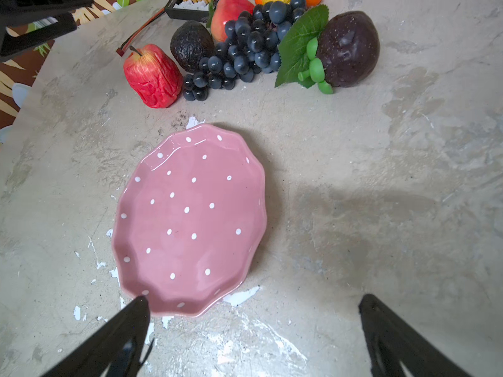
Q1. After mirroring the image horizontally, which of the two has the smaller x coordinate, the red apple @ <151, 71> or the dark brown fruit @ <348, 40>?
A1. The dark brown fruit

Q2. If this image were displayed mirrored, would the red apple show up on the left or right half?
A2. Right

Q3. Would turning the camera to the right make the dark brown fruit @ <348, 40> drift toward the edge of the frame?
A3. No

